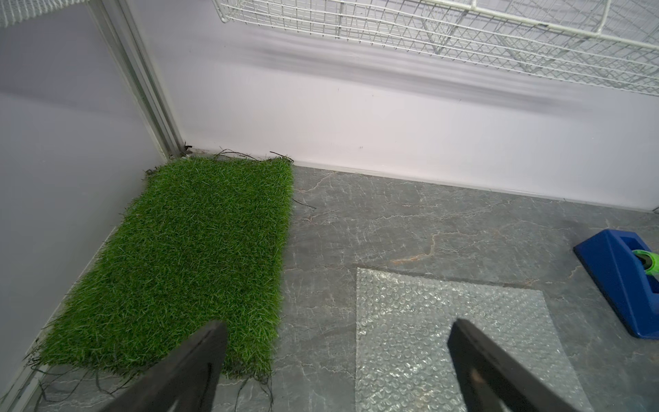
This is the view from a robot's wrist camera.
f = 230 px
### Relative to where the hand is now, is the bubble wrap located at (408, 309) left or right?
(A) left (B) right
B

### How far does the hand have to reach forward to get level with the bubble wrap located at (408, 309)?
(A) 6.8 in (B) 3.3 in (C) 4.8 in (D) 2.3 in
A

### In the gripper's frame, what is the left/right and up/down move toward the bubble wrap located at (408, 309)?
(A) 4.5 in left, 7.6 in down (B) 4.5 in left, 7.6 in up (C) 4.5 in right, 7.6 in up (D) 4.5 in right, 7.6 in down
D

